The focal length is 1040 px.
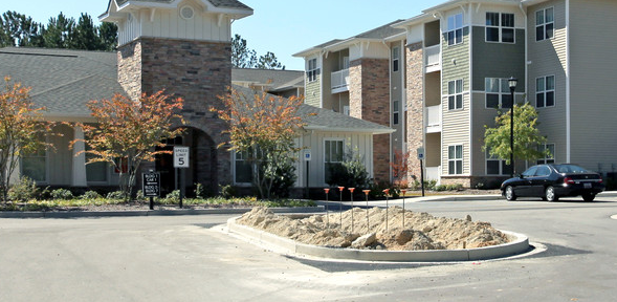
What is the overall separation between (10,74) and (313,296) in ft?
102

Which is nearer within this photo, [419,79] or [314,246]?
[314,246]

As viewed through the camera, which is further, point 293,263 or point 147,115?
point 147,115

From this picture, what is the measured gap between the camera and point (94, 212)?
29630 millimetres

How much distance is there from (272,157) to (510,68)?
23.4m

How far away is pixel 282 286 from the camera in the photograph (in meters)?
13.6

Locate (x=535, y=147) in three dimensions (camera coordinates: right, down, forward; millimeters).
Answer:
(11199, -187, 50972)

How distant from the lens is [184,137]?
123 ft

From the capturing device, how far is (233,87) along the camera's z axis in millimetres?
38473

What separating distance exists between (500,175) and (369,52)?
15.2 meters

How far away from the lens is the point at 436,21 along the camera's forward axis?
58686 millimetres

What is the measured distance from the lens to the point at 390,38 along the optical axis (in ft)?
207

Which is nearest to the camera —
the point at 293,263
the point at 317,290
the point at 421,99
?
the point at 317,290

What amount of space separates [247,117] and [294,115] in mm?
1756

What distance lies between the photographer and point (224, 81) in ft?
121

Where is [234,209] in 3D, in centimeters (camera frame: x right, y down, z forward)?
(-223, 174, 3160)

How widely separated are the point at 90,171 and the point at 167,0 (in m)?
6.73

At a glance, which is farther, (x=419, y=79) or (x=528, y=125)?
(x=419, y=79)

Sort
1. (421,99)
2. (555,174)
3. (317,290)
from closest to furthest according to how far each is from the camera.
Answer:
(317,290)
(555,174)
(421,99)

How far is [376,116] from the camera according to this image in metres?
65.0

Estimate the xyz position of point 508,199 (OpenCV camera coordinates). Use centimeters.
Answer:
(792, 191, 4111)

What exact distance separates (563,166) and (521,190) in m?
1.88

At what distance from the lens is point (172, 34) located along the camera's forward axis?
36.0m
